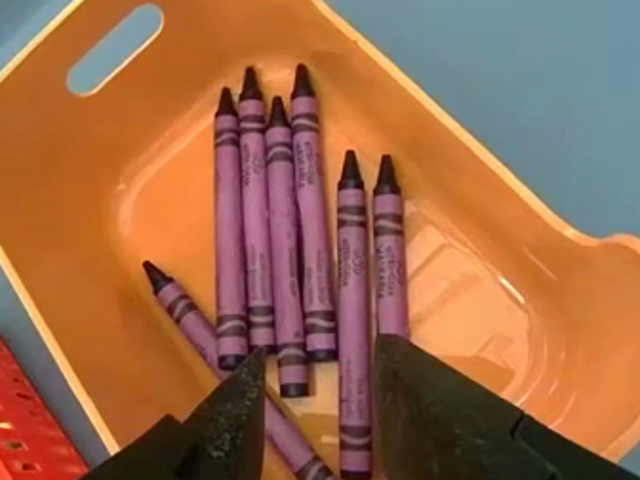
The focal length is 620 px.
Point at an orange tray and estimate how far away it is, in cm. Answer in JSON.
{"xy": [543, 301], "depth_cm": 15.8}
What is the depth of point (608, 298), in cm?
12.8
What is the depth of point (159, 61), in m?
0.19
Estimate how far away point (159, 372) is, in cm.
17.3
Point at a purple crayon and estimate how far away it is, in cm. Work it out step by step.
Location: (307, 155)
Opposite edges: (304, 65), (322, 361)
Size in the image = √((322 - 304)² + (361 - 65)²) = 297 px
Real size ≈ 9.1 cm
Distance = focal length · real size / size in the image = 620 · 9.1 / 297 = 19.0 cm
